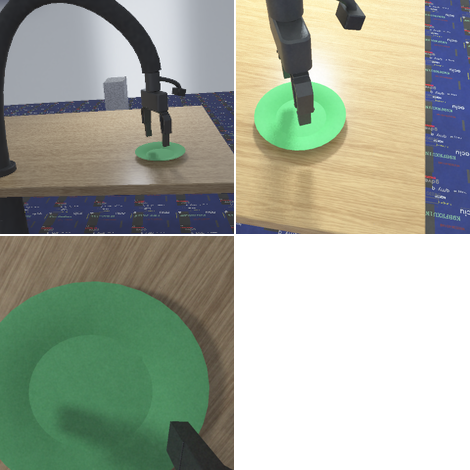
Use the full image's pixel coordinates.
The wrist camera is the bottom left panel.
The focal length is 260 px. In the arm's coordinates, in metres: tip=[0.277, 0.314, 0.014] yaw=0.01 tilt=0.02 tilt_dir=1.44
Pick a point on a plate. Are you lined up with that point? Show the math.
Plate: at (89, 380)
Going straight down, the gripper lands at: (80, 400)
Error right in the picture ≈ 0.006 m
Error up in the picture ≈ 0.015 m
Picture right, in the arm's axes = (cos(yaw), sin(yaw)) = (cos(0.01), sin(0.01)) = (1.000, 0.010)
Picture up, in the arm's axes = (-sin(yaw), cos(yaw)) = (-0.010, 1.000)
Move = error right · picture right + error up · picture up = 0.006 · (1.000, 0.010) + 0.015 · (-0.010, 1.000) = (0.006, 0.015) m
Goal = tip + move = (0.277, 0.314) + (0.006, 0.015) = (0.283, 0.329) m
Distance to move = √(0.006² + 0.015²) = 0.016 m
Lined up (within 0.02 m)? 0.016 < 0.02, so yes
